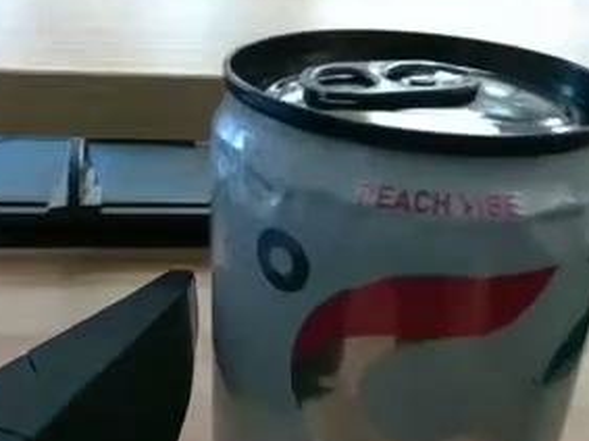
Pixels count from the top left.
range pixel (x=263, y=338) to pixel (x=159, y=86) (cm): 5
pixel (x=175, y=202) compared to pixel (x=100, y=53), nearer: pixel (x=100, y=53)
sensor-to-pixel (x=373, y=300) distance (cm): 8
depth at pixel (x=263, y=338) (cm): 9
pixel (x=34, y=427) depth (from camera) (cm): 6
